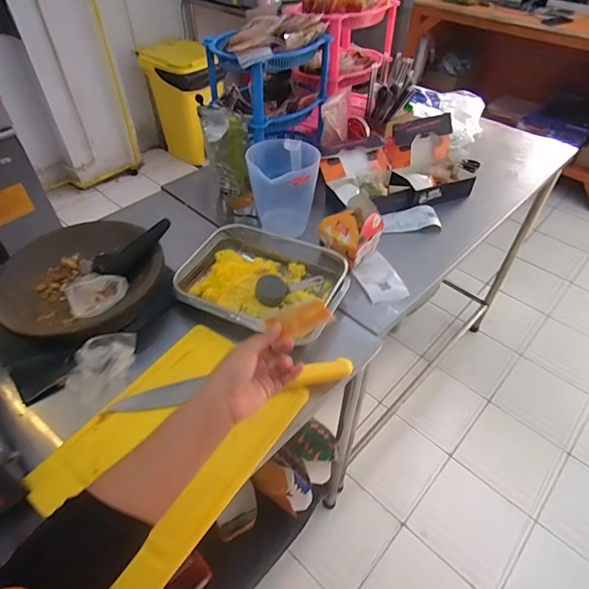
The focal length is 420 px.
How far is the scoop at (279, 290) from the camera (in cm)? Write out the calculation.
Opposite edges: (257, 281), (320, 283)
True span ≈ 11.9 cm
Span in the image = √((320 − 257)² + (283 − 281)²) = 63 px
Depth = focal length × true span ÷ span in the image = 420 × 11.9 ÷ 63 = 79.3 cm
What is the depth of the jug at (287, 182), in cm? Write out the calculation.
Opposite edges: (284, 138), (284, 237)
True span ≈ 21.7 cm
Span in the image = 237 − 138 = 99 px
Depth = focal length × true span ÷ span in the image = 420 × 21.7 ÷ 99 = 92.1 cm
